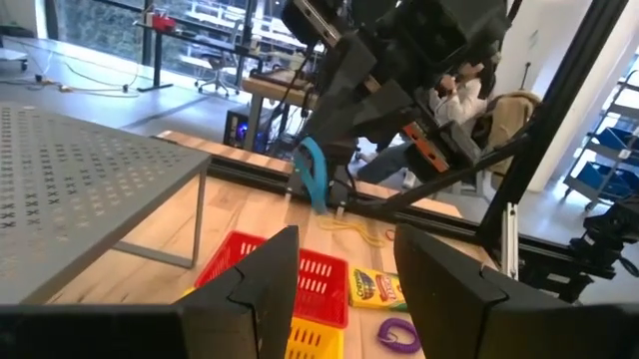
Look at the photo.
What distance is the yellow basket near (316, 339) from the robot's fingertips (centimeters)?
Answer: 23.7 cm
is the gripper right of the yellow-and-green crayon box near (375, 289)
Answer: no
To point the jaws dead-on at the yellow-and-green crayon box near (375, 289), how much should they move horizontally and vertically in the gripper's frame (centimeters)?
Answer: right by 6.3 cm, down by 23.3 cm
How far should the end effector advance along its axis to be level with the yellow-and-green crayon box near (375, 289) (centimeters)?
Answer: 26.9 cm
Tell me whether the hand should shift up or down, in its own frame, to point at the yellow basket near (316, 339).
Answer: down
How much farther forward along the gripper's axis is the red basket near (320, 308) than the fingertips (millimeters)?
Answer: 223 mm
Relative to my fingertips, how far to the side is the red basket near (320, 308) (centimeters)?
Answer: left by 1.2 cm
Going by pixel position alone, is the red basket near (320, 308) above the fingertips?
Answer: no
